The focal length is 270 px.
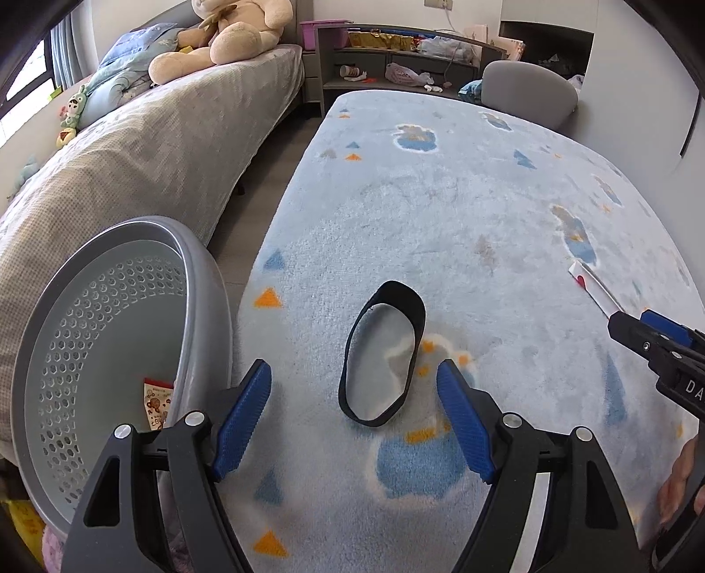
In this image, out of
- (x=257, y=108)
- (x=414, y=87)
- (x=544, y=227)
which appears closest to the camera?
(x=544, y=227)

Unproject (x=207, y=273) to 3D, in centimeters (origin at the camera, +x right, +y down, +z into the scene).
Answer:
(-7.9, -1.5, 13.1)

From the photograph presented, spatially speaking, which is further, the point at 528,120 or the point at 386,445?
the point at 528,120

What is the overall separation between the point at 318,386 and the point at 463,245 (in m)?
0.135

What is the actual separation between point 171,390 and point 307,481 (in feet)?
1.019

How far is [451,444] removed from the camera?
0.362 feet

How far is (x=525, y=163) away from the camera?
264 millimetres

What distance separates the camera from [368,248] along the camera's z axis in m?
0.175

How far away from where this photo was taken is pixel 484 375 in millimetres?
129

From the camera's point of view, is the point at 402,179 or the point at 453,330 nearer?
the point at 453,330

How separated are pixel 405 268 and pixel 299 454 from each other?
0.121 m

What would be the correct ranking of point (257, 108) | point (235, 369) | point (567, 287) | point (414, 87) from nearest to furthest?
point (235, 369)
point (567, 287)
point (257, 108)
point (414, 87)

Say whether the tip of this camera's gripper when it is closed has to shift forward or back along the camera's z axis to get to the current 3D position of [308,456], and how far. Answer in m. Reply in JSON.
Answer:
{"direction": "back", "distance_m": 0.023}

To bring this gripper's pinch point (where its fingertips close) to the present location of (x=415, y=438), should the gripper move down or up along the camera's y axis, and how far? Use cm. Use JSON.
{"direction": "down", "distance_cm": 2.9}

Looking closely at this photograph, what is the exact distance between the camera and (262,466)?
10.4cm

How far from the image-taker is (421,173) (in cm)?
22.7

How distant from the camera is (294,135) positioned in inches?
46.88

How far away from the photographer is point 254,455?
0.350 ft

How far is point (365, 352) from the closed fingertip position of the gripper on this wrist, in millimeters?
12

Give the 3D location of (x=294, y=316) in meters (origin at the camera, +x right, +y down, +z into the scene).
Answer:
(-0.033, 0.008, 0.147)

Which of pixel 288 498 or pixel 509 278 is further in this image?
pixel 509 278

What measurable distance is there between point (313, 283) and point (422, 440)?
10.6 centimetres

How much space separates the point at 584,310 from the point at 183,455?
24.3 centimetres

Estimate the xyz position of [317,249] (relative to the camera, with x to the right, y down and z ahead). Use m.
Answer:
(-0.024, -0.033, 0.174)

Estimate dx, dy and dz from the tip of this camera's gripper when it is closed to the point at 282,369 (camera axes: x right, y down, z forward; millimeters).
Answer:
(-36, 0, 1)

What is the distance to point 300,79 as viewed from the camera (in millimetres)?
1042

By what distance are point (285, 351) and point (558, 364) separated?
0.162 m
